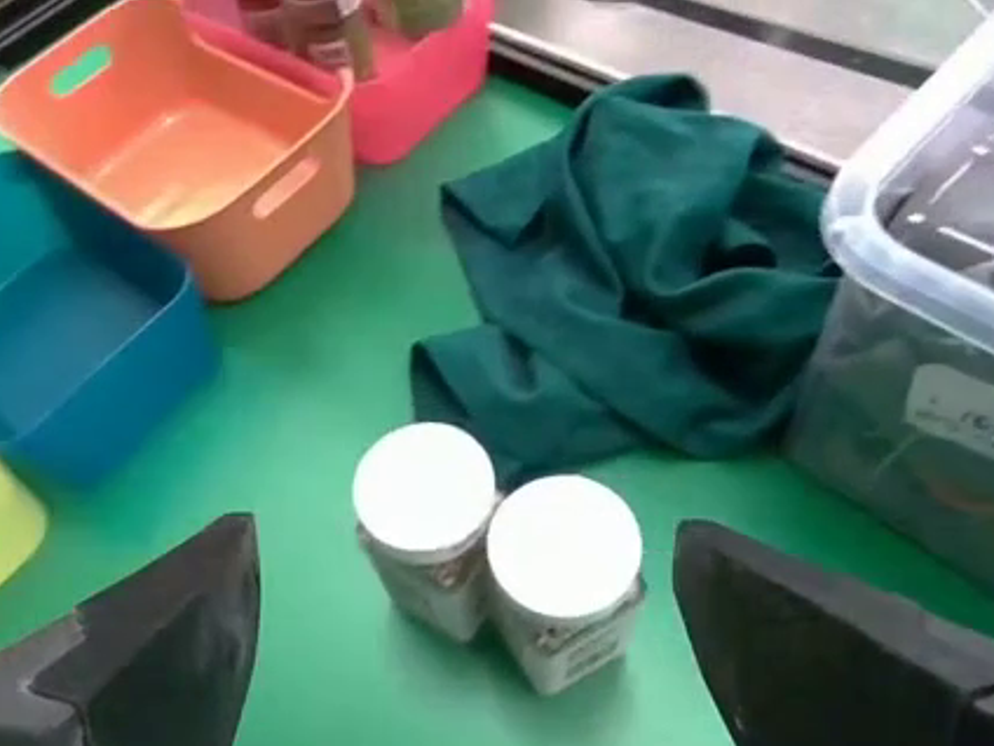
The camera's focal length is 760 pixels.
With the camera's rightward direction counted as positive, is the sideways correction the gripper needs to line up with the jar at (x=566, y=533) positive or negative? positive
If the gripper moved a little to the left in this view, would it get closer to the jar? no
